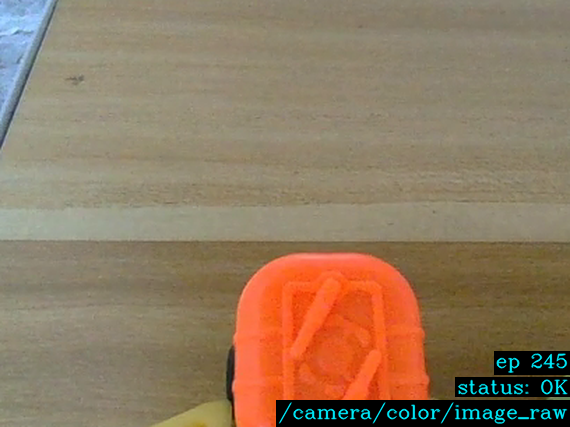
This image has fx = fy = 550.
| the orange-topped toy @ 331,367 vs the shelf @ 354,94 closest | The orange-topped toy. |
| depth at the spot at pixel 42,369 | 11.1 cm. |
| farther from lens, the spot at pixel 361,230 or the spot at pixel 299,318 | The spot at pixel 361,230. |
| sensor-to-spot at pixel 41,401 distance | 10.8 cm. |
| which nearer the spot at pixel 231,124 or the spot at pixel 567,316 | The spot at pixel 567,316. |
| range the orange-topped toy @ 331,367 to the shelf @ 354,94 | 8.9 cm. |
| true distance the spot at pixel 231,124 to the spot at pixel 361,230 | 4.4 cm. |
